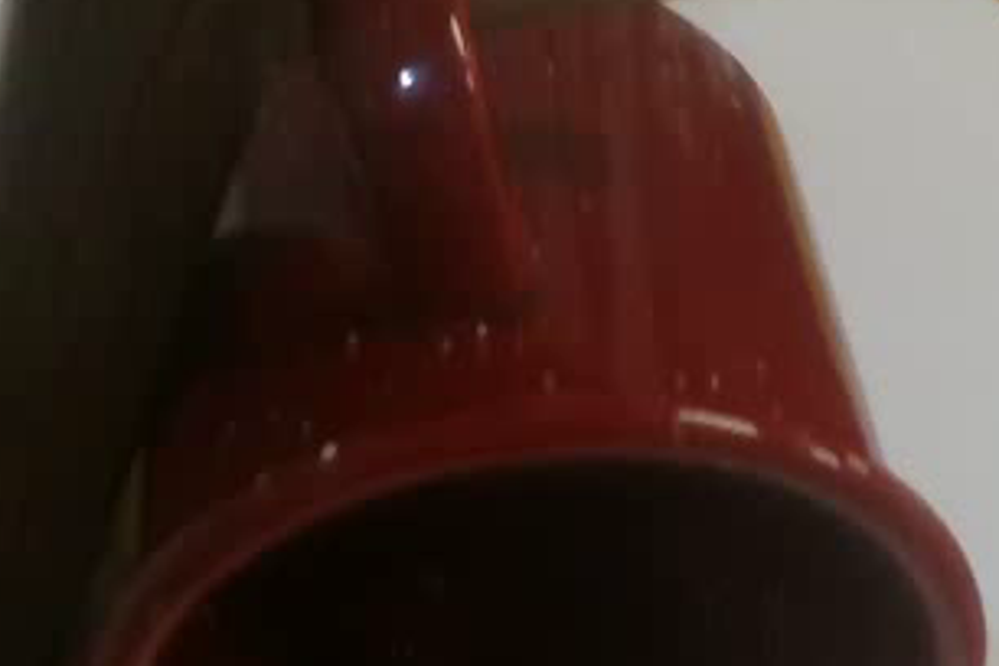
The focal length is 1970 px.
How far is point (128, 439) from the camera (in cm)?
22.1
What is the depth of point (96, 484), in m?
0.23
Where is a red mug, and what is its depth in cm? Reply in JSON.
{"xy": [530, 530], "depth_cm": 27.6}
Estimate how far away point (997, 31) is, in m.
0.51
